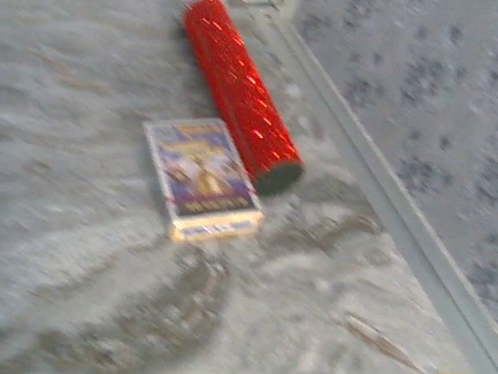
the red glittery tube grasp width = 3.7 centimetres.
